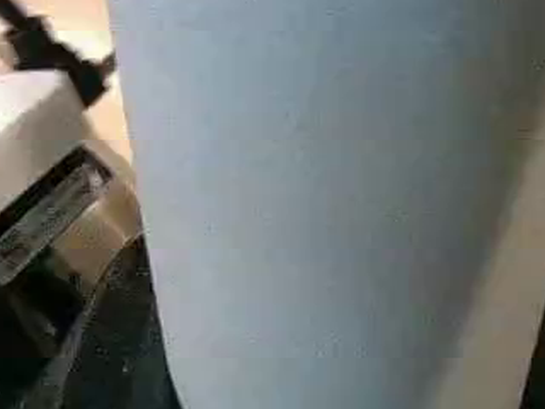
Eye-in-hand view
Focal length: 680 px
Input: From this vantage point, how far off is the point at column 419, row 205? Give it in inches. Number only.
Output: 2.0
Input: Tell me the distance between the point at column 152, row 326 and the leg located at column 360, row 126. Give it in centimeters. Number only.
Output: 3.7
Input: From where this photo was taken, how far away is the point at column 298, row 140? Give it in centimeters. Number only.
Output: 4.8
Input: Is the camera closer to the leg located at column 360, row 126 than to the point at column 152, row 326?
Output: yes
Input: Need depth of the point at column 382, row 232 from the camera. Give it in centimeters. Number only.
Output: 5.2
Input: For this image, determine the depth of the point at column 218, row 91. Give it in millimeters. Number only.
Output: 48
